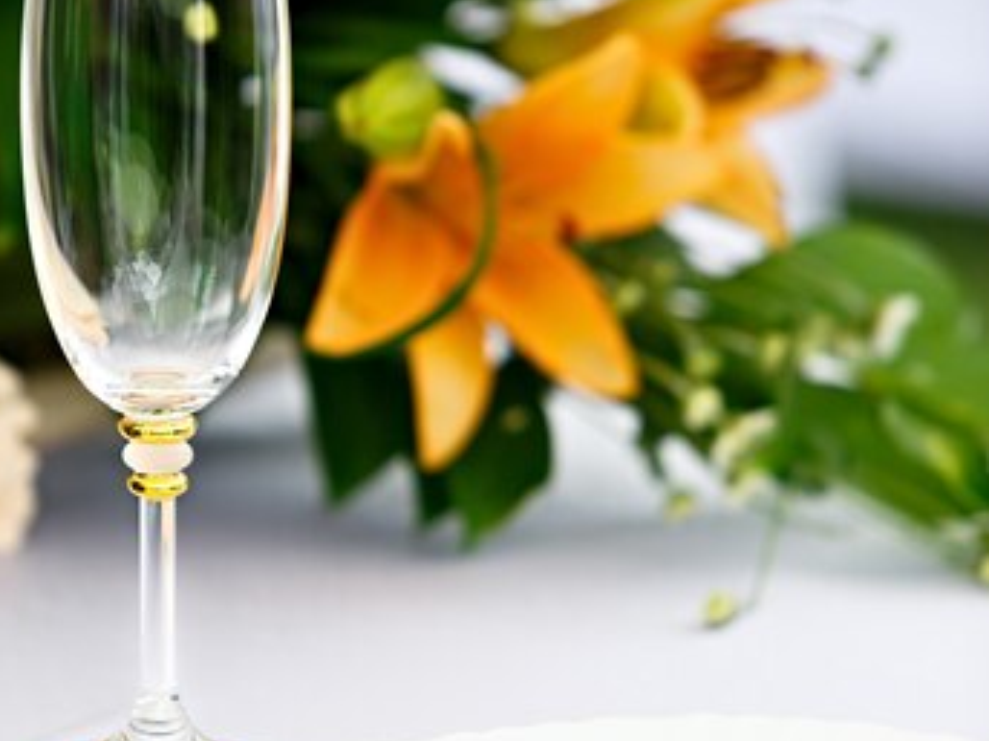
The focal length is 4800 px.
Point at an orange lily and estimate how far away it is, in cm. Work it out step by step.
Position in the image: (520, 263)
Opposite edges: (422, 465), (618, 38)
Apparent size = √((618 − 422)² + (465 − 38)²) = 470 px
Real size ≈ 12.2 cm
Distance from the camera = focal length × real size ÷ apparent size = 4800 × 12.2 ÷ 470 = 124.6 cm
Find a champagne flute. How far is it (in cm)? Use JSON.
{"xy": [151, 200], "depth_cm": 100.2}
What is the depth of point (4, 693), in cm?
114.2
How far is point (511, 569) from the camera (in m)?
1.27
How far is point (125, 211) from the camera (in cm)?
100.1
